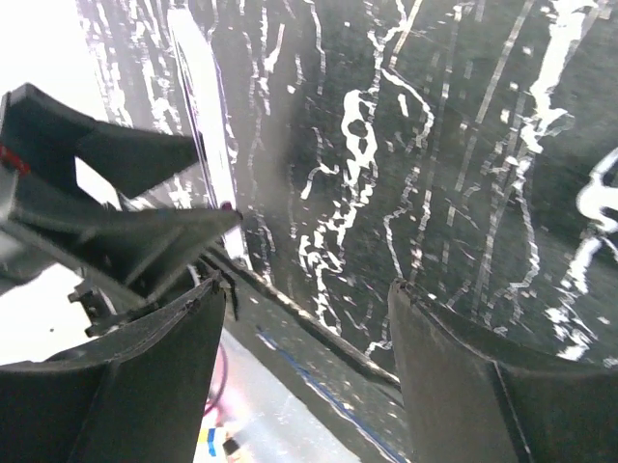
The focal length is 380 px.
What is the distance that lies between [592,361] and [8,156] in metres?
0.30

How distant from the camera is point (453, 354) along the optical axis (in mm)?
81

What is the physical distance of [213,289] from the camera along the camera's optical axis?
13.3cm

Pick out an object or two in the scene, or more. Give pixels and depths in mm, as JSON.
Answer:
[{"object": "marbled table", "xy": [463, 144], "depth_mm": 178}]

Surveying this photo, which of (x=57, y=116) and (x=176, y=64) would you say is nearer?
(x=57, y=116)

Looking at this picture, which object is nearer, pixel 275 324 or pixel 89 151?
pixel 89 151

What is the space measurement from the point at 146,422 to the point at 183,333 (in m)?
0.03

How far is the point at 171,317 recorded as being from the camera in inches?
3.94

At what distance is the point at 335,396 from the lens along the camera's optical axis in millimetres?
374

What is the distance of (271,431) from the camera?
0.56 m

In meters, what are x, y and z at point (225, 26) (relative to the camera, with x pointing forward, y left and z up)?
(0.282, 0.063, 0.157)

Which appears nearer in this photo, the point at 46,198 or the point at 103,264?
the point at 46,198

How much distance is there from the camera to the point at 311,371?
39.3 cm

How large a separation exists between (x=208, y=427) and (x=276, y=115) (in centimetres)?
76.0

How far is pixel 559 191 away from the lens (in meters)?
0.15

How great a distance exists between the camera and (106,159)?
0.843 feet

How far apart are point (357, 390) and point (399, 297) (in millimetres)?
243

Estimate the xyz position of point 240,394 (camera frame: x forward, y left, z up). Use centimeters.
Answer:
(61.6, 11.2, -25.9)
